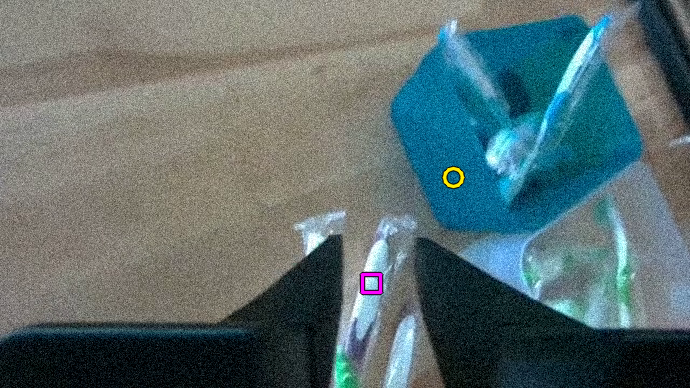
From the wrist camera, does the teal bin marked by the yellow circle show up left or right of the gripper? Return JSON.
{"result": "right"}

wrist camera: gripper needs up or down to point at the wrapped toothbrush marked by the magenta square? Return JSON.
{"result": "down"}

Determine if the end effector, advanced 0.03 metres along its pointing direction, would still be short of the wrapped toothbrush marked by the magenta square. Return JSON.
{"result": true}

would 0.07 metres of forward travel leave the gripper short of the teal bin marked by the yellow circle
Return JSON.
{"result": true}

